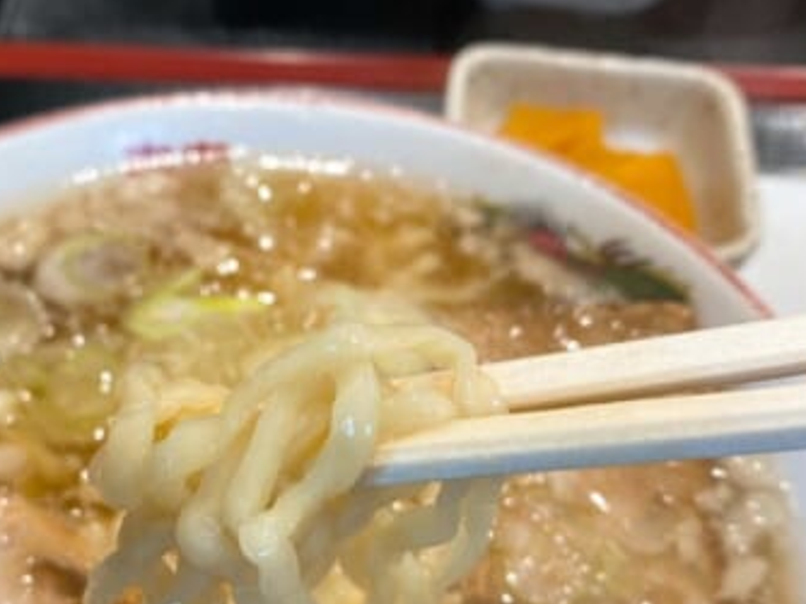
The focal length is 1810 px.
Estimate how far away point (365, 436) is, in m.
0.278
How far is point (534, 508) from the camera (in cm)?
34.2
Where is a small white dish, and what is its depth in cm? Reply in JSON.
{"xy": [631, 119], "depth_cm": 45.1}
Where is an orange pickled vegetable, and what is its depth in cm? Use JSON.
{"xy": [604, 158], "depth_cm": 43.0}
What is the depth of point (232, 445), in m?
0.285
